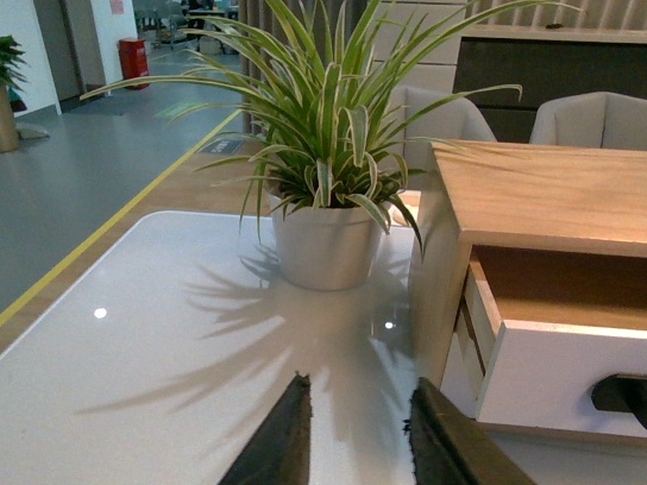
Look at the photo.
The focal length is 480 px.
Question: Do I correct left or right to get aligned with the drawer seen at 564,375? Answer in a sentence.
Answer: Compared with the jaws, the drawer seen at 564,375 is off to the right.

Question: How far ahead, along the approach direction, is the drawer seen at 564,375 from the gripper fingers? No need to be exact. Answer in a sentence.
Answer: Measured along the approach axis, the fingertips are short of the drawer seen at 564,375 by 136 millimeters.

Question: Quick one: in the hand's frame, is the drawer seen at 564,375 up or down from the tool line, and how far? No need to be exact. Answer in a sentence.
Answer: For the arm to point straight at the drawer seen at 564,375, its up/down shift in the gripper's frame is 109 millimeters down.

